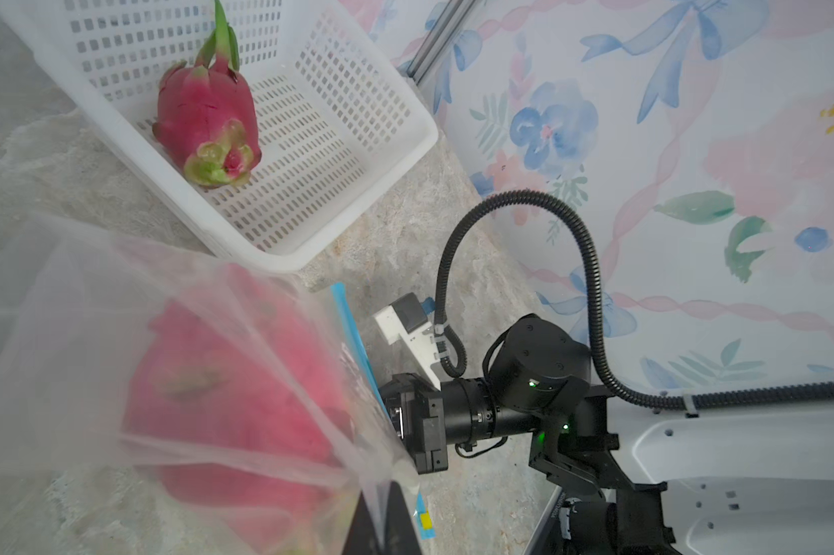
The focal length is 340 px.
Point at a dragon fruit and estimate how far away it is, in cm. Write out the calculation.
Location: (206, 130)
Endpoints: (157, 109), (247, 85)
Size in the image = sqrt((247 - 157)^2 + (109 - 85)^2) = 93 px
Physical size: about 8.0 cm
Depth = focal length * physical size / size in the image = 340 * 8.0 / 93 = 29.2 cm
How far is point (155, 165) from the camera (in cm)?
22.9
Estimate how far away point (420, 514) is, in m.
0.344
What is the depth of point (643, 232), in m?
0.554
